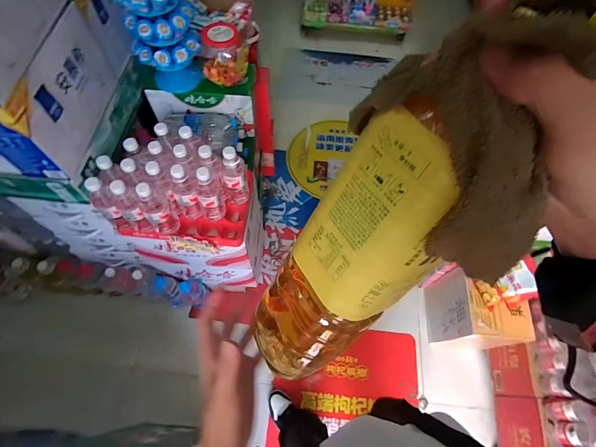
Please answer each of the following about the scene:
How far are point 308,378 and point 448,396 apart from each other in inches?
22.54

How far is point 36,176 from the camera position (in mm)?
735

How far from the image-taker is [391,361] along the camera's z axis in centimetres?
140.5

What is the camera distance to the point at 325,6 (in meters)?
2.17

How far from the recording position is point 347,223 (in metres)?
0.20

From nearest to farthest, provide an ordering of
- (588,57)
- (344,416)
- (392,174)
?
1. (588,57)
2. (392,174)
3. (344,416)

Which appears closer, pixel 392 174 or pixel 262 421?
pixel 392 174

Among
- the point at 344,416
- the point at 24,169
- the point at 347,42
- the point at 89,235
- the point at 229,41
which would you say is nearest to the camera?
the point at 24,169

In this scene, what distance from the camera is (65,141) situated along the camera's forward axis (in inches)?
28.00

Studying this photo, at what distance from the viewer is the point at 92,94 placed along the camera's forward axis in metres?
0.78

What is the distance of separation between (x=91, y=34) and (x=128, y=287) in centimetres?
89.8

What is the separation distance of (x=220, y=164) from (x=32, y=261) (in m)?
0.92

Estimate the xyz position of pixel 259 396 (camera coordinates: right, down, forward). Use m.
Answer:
(-0.159, 0.714, 1.344)

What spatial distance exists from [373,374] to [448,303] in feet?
1.41

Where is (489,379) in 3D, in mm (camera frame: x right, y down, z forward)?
(743, 607, 1263)

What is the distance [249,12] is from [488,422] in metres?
1.73

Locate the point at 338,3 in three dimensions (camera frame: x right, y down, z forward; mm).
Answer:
(268, -1460, 2156)

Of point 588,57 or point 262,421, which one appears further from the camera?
point 262,421

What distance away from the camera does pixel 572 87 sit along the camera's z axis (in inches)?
5.07

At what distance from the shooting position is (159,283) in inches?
48.65

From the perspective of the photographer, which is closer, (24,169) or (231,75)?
(24,169)

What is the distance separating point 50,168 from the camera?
27.99 inches

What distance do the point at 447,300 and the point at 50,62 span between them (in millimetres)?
1439
